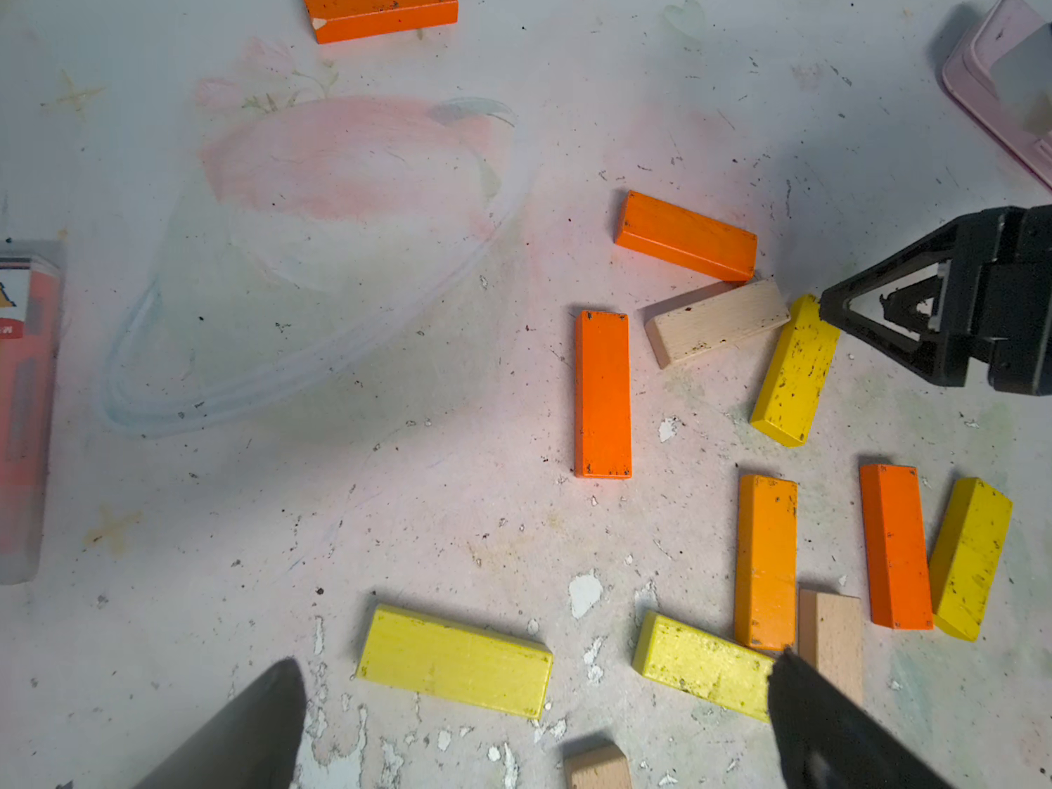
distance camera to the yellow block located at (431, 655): 22.3 cm
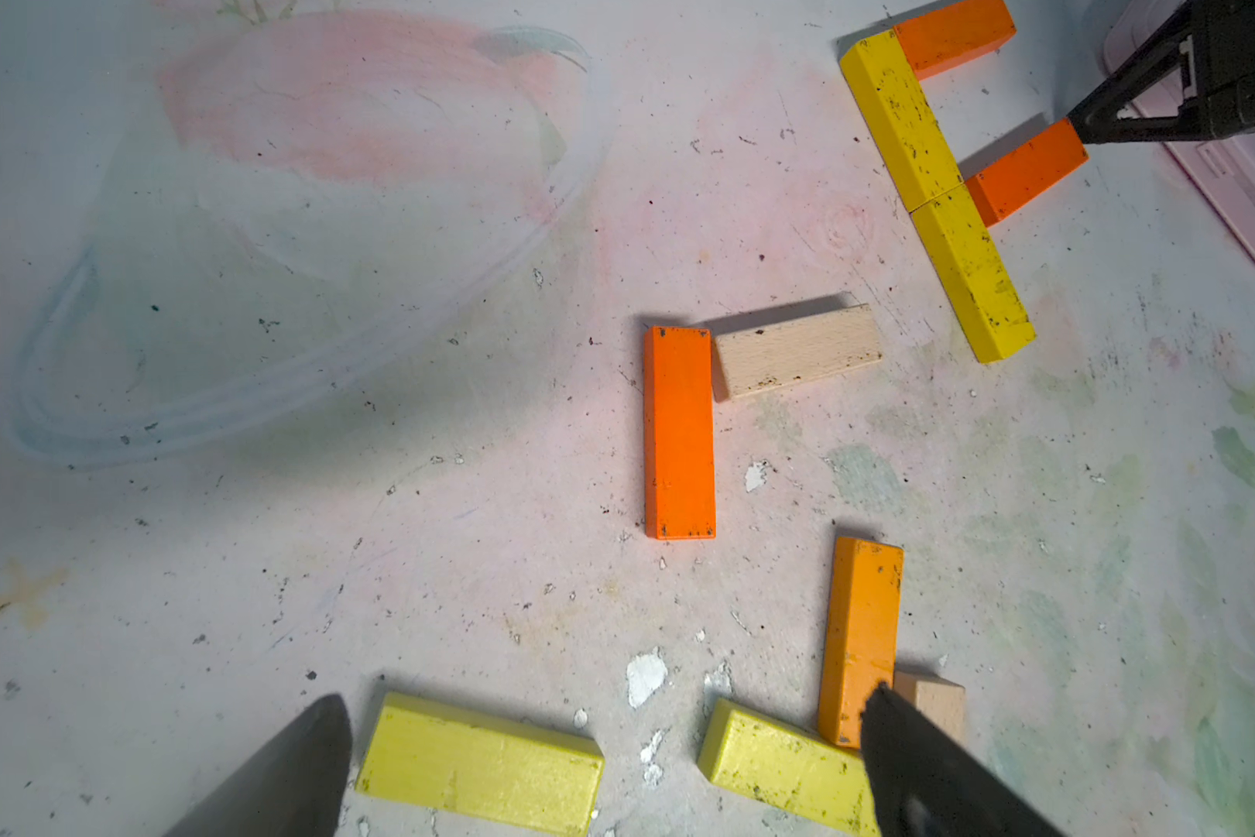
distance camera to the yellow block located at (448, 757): 19.5 cm
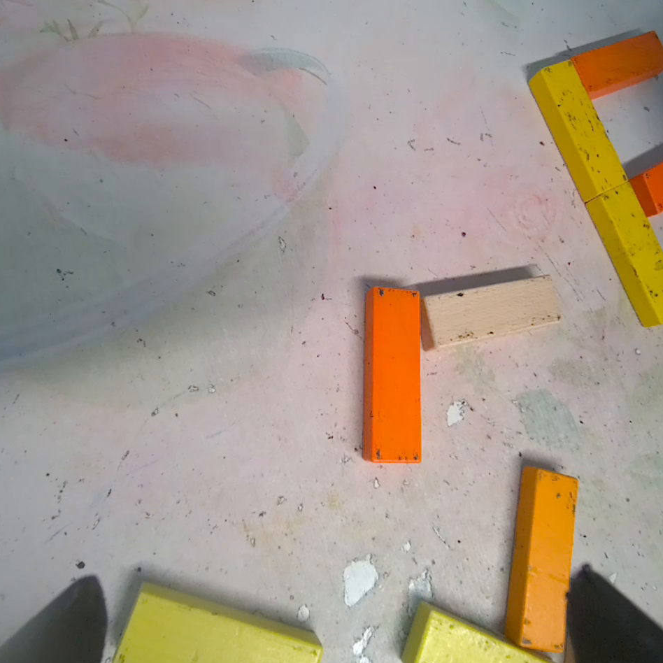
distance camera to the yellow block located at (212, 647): 21.1 cm
